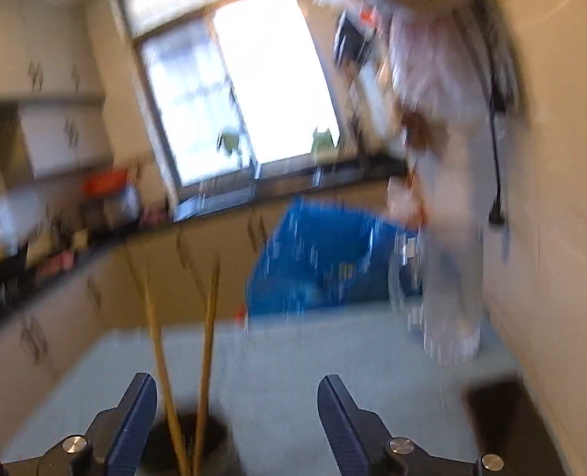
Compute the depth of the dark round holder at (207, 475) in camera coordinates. 6.6 in
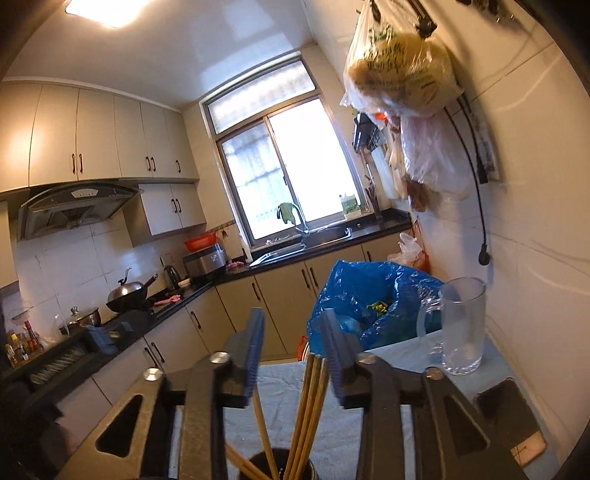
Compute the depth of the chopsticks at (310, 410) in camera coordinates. 6.6 in
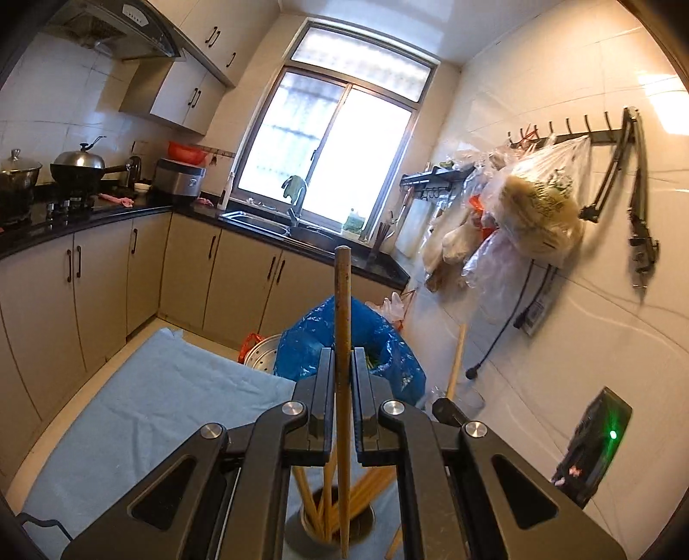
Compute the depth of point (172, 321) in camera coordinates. 58.0 in
